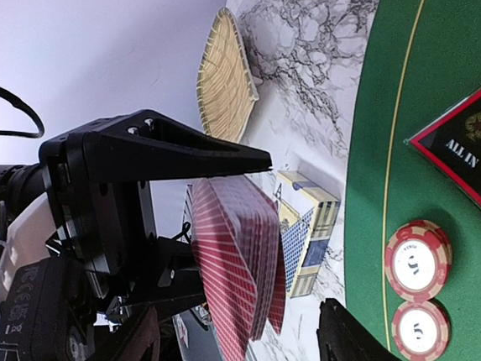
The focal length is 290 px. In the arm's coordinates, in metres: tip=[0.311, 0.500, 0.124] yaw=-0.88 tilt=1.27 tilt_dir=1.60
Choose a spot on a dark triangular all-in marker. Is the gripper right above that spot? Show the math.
Dark triangular all-in marker: pixel (466, 143)
Spot straight below the gripper: (239, 317)
Gap right in the image ≈ 0.041 m
Gap up in the image ≈ 0.064 m
Image right, in the arm's axes = (cos(yaw), sin(yaw)) = (cos(-0.88), sin(-0.88)) = (0.637, -0.771)
Image up, in the arm's axes = (-sin(yaw), cos(yaw)) = (0.771, 0.637)
Move = gap right × image right + gap up × image up = 0.041 × (0.637, -0.771) + 0.064 × (0.771, 0.637) = (0.075, 0.009) m
New position = tip + move = (0.311, 0.500) + (0.075, 0.009) = (0.386, 0.509) m
Distance to move = √(0.075² + 0.009²) = 0.076 m
Lined up (within 0.02 m)? 0.076 ≥ 0.02, so no
